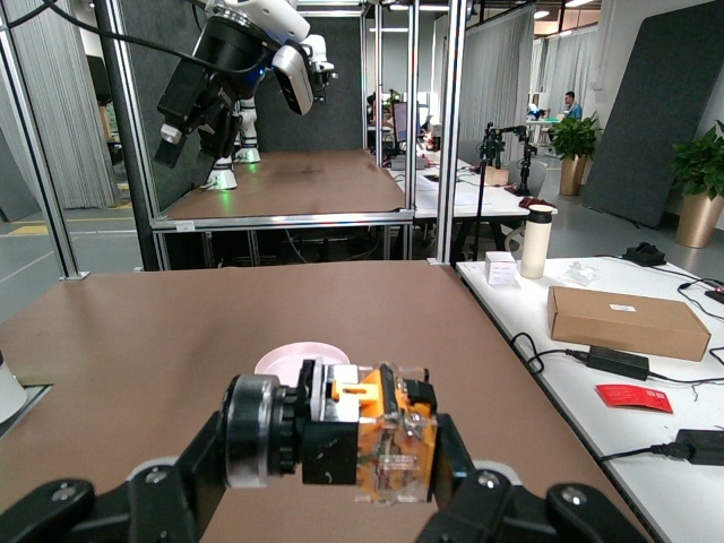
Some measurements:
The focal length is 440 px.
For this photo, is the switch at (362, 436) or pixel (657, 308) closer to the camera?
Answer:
the switch at (362, 436)
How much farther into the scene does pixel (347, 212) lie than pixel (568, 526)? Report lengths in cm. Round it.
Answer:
193 centimeters
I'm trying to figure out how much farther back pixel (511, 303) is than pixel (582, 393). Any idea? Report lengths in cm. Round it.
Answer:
34 centimeters
